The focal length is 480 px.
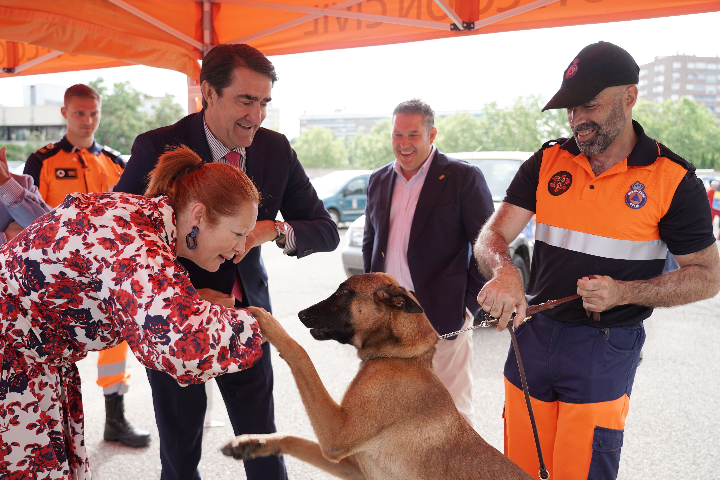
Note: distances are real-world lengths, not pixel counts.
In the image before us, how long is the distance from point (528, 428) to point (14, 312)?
6.78ft

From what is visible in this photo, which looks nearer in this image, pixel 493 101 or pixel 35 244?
pixel 35 244

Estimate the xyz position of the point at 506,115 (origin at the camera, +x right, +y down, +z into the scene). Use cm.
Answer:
(1259, -1068, 4128)

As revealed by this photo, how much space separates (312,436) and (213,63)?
9.96ft

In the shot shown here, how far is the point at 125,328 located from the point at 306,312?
99 cm

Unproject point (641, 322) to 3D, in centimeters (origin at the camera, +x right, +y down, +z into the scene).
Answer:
(124, 36, 212)

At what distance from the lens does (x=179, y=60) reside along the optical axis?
4422 mm

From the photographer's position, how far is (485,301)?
198 centimetres

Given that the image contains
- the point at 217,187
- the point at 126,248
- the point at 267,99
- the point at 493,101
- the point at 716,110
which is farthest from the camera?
the point at 716,110

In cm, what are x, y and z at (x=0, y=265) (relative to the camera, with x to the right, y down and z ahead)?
(-106, 7, 142)

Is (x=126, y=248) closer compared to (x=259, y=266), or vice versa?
(x=126, y=248)

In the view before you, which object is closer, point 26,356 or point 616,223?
point 26,356

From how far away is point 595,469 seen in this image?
6.57 feet

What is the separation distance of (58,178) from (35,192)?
0.61 meters

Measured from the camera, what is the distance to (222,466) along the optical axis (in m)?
3.54

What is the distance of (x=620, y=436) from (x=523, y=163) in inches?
51.1

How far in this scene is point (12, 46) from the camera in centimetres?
533

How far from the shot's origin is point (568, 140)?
228 cm

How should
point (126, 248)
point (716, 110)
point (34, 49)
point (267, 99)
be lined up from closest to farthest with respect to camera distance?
point (126, 248) → point (267, 99) → point (34, 49) → point (716, 110)

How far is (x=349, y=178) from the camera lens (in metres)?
15.8

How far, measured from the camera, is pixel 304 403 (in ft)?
6.32

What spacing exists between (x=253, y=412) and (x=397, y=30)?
11.1 ft

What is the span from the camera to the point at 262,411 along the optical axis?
2.44m
